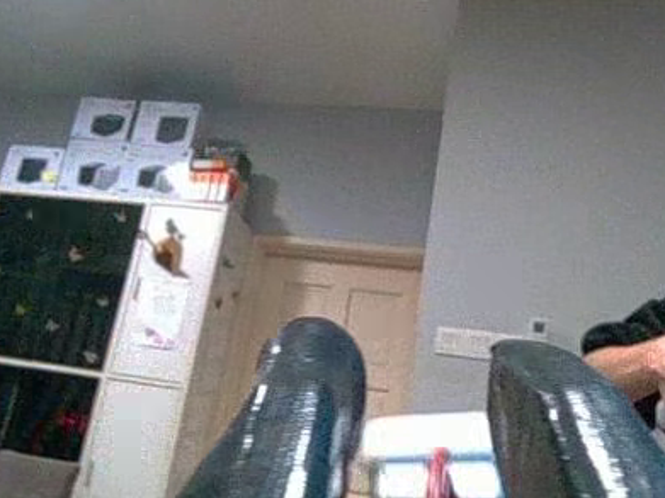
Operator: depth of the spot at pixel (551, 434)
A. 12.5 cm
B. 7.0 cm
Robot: B
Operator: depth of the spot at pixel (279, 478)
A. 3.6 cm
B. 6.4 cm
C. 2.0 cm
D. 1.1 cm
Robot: B
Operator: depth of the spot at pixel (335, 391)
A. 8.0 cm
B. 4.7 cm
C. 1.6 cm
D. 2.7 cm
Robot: A
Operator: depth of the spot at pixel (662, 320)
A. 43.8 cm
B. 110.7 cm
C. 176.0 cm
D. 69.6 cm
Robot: D
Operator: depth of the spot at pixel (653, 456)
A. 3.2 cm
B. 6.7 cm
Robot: B
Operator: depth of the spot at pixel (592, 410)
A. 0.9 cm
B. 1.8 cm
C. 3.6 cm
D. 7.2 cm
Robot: D
